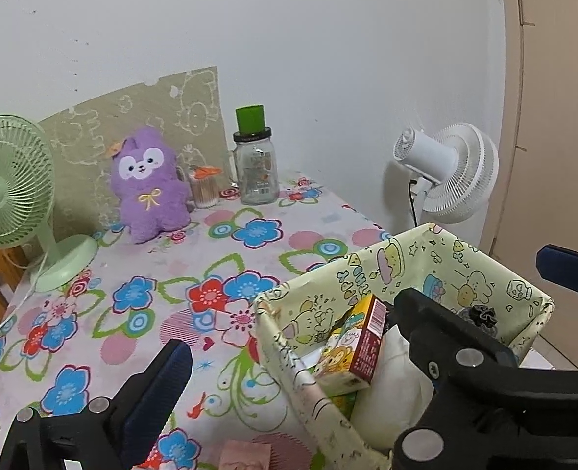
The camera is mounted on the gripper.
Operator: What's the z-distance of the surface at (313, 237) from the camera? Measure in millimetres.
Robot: About 461 millimetres
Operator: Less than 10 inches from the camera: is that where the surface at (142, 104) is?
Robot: No
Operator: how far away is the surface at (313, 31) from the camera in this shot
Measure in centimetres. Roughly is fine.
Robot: About 59 centimetres
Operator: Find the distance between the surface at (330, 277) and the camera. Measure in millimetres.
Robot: About 235 millimetres
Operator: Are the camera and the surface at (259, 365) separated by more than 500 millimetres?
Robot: No
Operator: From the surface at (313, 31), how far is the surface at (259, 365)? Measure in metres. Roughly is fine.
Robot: About 0.68 metres
